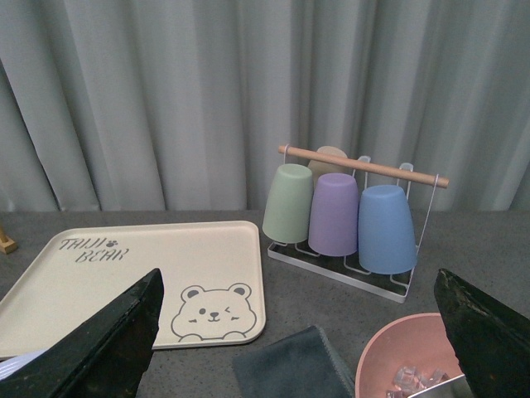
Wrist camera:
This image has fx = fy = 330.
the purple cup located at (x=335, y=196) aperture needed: 0.06 m
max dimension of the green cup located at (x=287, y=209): 0.12 m
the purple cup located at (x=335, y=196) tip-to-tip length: 0.12 m
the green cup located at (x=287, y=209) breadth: 0.07 m
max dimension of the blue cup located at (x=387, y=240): 0.12 m
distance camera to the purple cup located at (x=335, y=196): 0.44 m
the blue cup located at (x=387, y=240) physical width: 0.07 m
